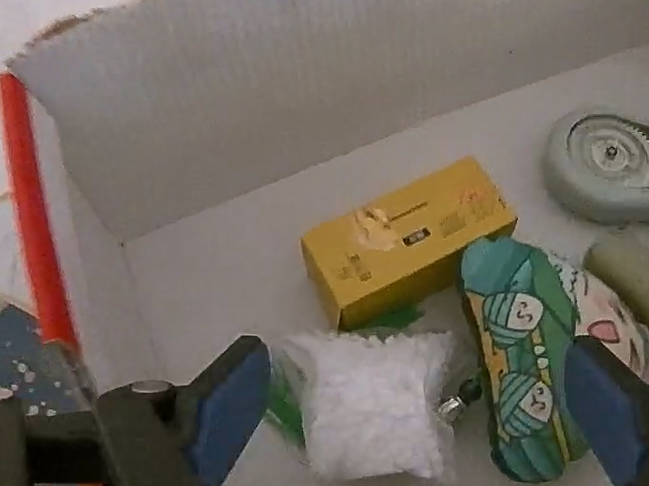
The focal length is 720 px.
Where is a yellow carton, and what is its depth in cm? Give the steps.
Position in the image: (391, 252)
Opposite edges: (317, 286), (504, 200)
Size in the image = sqrt((504 - 317)**2 + (286 - 200)**2) = 206 px
Real size ~ 7.1 cm
Distance from the camera = focal length * real size / size in the image = 720 * 7.1 / 206 = 24.8 cm
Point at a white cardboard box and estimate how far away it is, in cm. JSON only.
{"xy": [185, 128], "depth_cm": 23.8}
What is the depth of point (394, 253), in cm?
23.5
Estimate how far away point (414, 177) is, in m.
0.287
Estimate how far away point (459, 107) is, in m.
0.304
